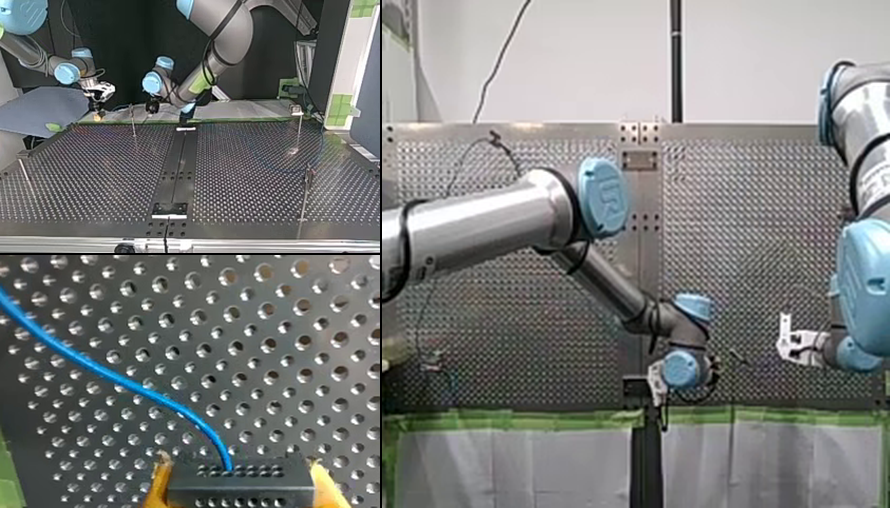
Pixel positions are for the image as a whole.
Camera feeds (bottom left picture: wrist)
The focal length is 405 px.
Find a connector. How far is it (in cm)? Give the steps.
Pixel: (243, 496)
Edges: (167, 487), (313, 487)
Apparent size = 313 − 167 = 146 px
True size ≈ 4.0 cm
Depth = focal length × true size / apparent size = 405 × 4.0 / 146 = 11.1 cm
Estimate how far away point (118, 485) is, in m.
0.309
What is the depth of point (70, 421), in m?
0.289
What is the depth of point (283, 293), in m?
0.227
